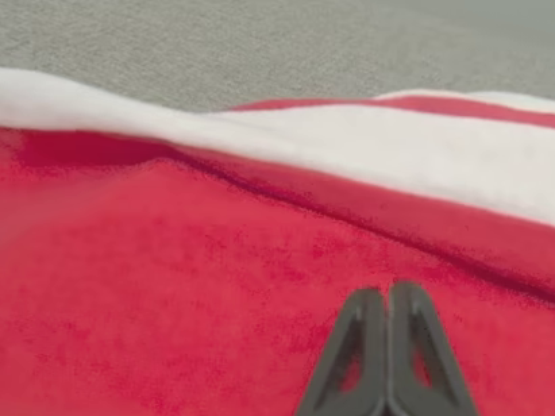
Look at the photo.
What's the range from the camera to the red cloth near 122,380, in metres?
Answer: 0.101
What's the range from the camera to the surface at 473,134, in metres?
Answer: 0.119
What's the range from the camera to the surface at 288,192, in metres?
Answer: 0.119
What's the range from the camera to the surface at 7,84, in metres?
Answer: 0.148
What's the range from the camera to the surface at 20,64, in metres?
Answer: 0.247
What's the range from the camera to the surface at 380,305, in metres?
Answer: 0.093
